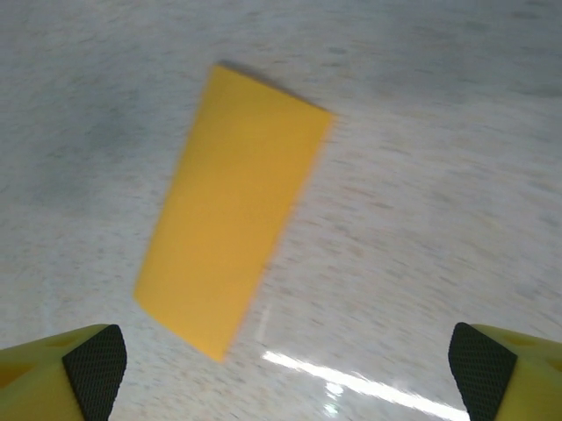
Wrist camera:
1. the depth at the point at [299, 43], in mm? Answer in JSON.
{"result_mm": 213}
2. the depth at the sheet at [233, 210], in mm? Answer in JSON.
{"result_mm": 241}
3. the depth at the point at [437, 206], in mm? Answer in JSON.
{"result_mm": 183}
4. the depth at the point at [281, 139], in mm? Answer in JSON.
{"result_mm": 221}
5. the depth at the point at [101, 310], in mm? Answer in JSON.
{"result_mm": 311}
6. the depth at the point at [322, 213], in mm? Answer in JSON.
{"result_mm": 212}
